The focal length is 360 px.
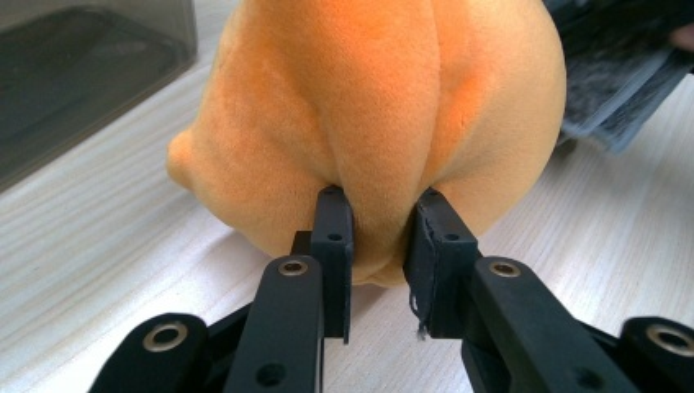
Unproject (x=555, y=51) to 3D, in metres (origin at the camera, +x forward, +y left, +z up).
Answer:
(0.093, -0.055, 0.038)

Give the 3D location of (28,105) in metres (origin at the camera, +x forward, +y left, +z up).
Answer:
(0.191, 0.172, 0.049)

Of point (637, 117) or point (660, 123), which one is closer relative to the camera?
point (637, 117)

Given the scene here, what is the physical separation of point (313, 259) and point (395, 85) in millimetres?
41

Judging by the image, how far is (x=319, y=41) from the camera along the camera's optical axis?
0.248 ft

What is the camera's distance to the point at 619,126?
0.526 feet

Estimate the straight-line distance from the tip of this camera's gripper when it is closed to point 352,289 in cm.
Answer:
5.4

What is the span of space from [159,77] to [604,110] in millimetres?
240

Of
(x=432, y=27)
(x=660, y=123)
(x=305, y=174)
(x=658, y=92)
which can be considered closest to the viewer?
(x=432, y=27)

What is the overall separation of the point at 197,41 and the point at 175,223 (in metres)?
0.133

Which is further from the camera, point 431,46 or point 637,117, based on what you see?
point 637,117

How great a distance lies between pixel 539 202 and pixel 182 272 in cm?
18.6

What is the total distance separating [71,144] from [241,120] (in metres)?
0.145

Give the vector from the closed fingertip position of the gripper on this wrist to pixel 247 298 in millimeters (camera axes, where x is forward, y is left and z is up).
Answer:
(34, 51, -36)

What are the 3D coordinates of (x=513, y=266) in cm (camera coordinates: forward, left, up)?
(7.1, -3.4, -1.4)

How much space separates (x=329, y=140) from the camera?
87 mm

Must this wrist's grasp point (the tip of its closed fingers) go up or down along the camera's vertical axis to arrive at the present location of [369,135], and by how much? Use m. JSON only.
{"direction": "up", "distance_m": 0.020}

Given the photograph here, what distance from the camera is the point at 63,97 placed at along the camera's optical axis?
19.9 cm

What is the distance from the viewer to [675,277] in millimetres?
175

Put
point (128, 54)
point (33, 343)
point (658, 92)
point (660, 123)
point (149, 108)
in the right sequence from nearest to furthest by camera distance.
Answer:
point (33, 343) → point (658, 92) → point (149, 108) → point (128, 54) → point (660, 123)

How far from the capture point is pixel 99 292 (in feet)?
0.464

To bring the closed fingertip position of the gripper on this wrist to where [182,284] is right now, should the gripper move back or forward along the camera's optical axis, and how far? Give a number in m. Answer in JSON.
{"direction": "forward", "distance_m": 0.035}

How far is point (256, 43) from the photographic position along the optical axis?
8.4 cm

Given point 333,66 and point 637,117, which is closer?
point 333,66

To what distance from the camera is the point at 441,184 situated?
9.9 cm

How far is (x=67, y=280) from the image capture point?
0.143m

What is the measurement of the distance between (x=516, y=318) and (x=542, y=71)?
0.065m
